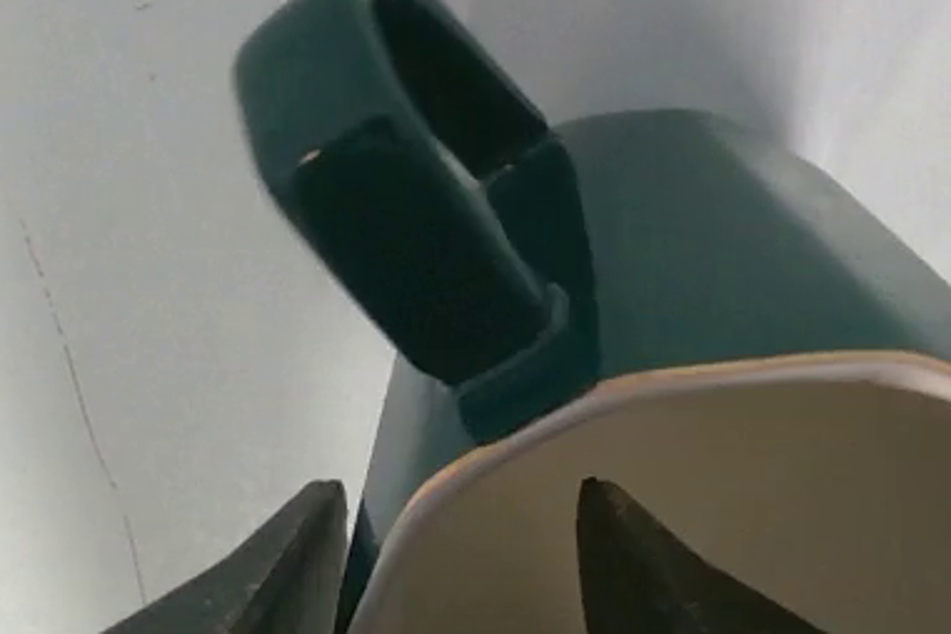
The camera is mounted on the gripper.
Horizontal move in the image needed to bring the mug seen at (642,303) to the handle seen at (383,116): left.
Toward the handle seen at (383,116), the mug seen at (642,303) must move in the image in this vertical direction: up.
